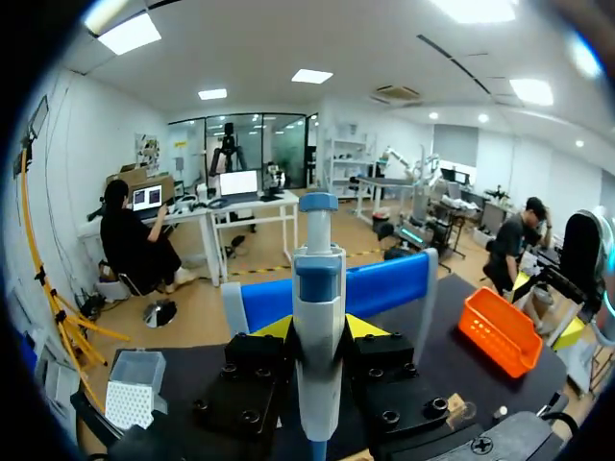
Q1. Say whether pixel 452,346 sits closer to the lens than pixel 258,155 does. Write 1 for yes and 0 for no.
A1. 1

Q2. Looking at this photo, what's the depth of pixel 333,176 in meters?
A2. Roughly 4.5 metres.

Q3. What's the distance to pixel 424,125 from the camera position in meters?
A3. Approximately 4.9 metres.

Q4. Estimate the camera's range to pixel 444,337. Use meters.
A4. Depth: 0.4 metres.

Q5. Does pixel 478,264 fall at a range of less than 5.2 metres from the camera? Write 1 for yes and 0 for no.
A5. 1

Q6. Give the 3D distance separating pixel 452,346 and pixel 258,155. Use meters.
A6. It's about 5.7 metres.

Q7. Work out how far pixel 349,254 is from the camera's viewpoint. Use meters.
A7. Somewhere near 2.4 metres.

